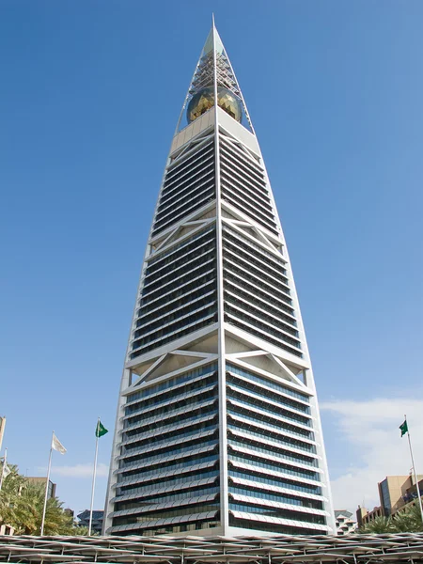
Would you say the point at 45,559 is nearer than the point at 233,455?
Yes

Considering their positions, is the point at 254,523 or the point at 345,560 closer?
the point at 345,560

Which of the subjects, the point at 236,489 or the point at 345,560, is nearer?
the point at 345,560

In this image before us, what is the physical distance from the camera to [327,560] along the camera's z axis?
1387 inches

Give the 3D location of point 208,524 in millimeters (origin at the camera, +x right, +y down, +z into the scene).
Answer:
(-445, 32727, 74062)

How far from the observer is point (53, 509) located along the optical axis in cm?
6556

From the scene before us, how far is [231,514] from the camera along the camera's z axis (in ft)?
241

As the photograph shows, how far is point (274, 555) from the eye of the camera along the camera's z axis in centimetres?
3422

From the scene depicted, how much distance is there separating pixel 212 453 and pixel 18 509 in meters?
32.0

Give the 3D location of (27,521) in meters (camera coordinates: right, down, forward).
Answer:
(-18.26, 23.77, 54.44)

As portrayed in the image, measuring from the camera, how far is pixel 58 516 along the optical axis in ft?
214

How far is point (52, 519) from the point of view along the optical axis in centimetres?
6456

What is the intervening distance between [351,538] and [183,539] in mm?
10326

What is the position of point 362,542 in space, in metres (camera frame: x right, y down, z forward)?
(8.83, 15.27, 32.06)

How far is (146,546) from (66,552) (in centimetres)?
486

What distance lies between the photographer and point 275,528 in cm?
7988

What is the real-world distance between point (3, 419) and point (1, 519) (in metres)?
9.32

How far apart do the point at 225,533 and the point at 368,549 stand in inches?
1676

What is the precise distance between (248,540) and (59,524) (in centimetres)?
4262

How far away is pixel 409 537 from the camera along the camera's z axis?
32.5m

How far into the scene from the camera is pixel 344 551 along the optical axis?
33.1 meters
